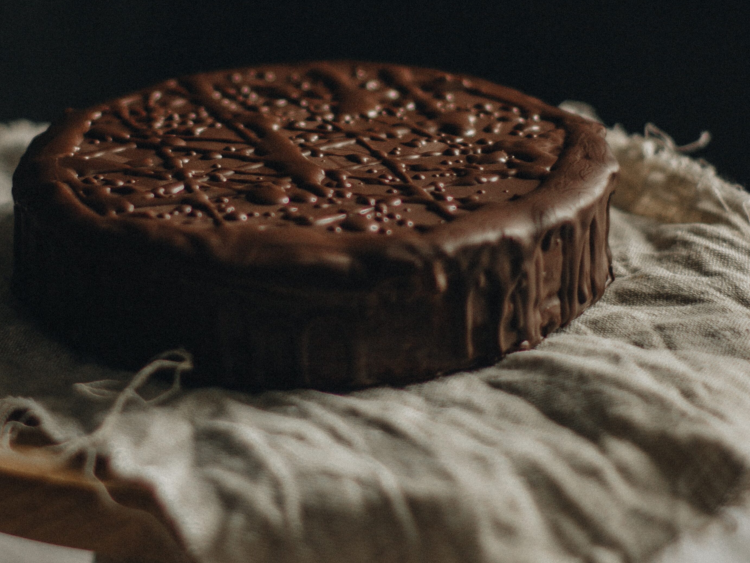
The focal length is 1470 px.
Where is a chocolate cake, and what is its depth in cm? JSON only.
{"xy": [313, 225], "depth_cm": 47.8}
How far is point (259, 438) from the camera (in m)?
0.445
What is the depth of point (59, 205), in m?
0.493
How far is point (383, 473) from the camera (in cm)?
43.2
